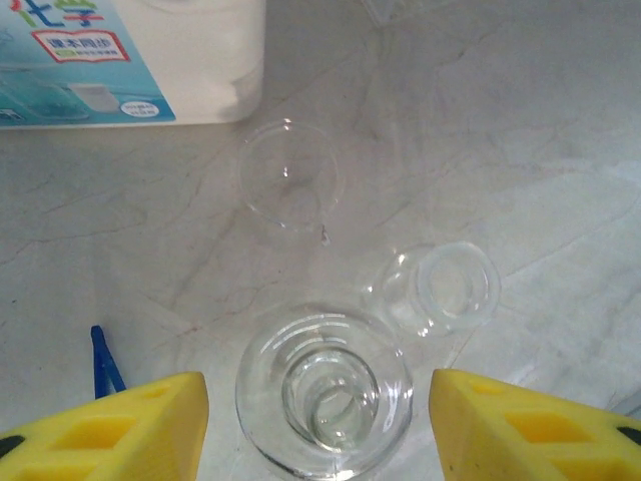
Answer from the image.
What's the camera's distance to pixel x=257, y=122? Answer in cm. Return JSON.
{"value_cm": 24}

the depth at the box @ x=151, y=60? Answer in cm. Return JSON.
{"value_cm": 16}

Give me the depth of the tabletop @ x=521, y=120. Answer in cm. Return JSON.
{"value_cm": 26}

